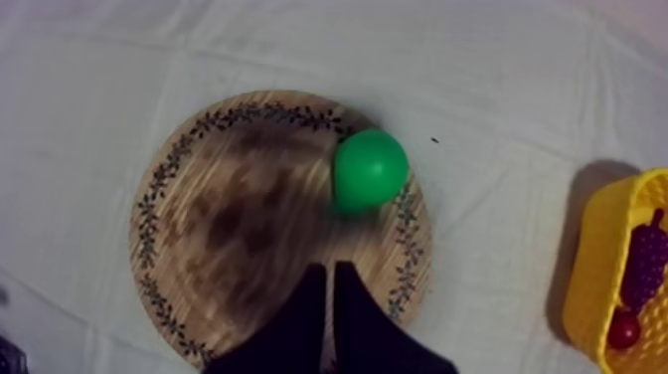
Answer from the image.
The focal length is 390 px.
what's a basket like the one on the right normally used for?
Holding or carrying small items

how far between the pear at pixel <369, 169> and the grapes at pixel <646, 254>
Answer in centimeters. Return JSON.
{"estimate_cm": 34.2}

The basket at pixel <606, 288> from the board at pixel <229, 229>, distance in centimeters? Return JSON.
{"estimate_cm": 36.6}

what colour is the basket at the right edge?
The basket is yellow.

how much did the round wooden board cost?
The photo doesn't show what the board cost, so I can't tell.

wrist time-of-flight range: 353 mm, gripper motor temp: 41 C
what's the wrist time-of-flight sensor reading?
353 mm

What distance separates the basket at pixel <606, 288> from the camera in centimeters? Return JSON.
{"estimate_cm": 28.4}

I want to know how far the grapes at pixel <646, 254> is from the camera. Answer in centimeters. Return JSON.
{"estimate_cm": 34.2}

